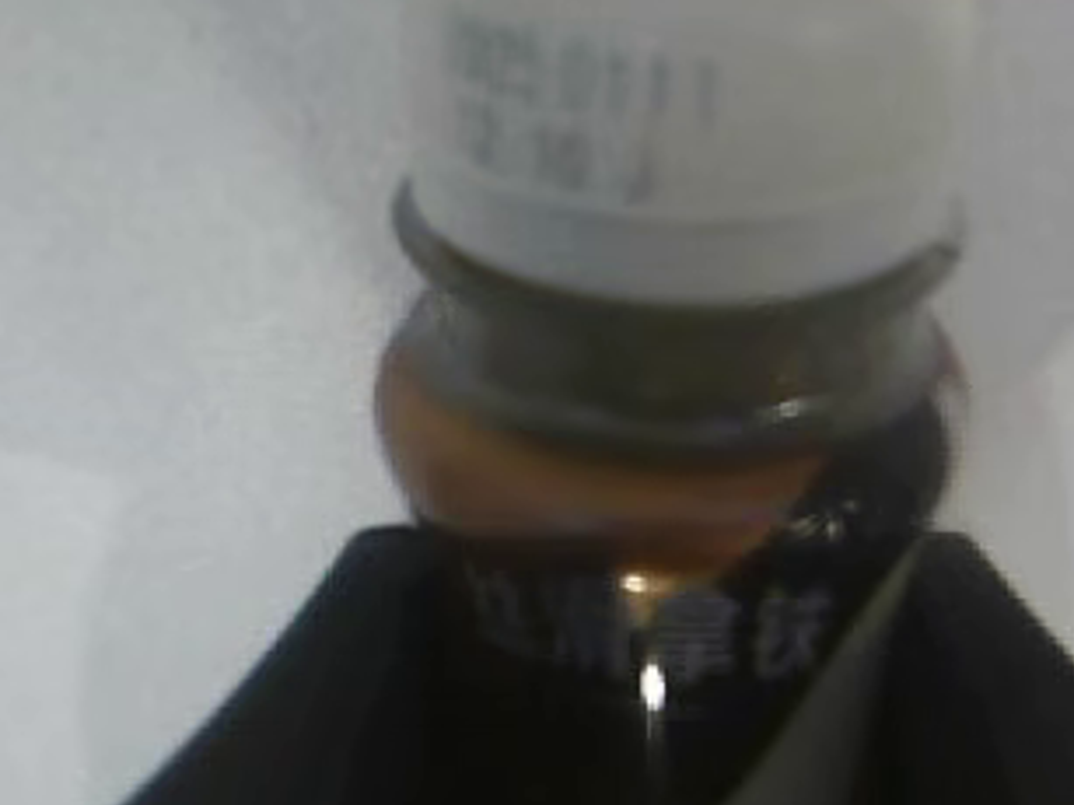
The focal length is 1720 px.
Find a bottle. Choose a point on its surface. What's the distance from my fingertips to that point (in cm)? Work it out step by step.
Where the fingertips would meet: pixel (663, 659), depth ≈ 12.0 cm
Bottle: pixel (666, 393), depth ≈ 8.7 cm
Ahead = object depth − fingertip depth = 8.7 − 12.0 = -3.3 cm
Right of the fingertips ≈ 0.0 cm
Down from the fingertips ≈ -2.2 cm
Distance = √(ahead² + right² + down²) = √((-3.3)² + 0.0² + (-2.2)²) = 4.0 cm
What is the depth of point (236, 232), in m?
0.126
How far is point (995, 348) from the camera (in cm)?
13.1
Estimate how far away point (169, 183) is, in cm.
12.4
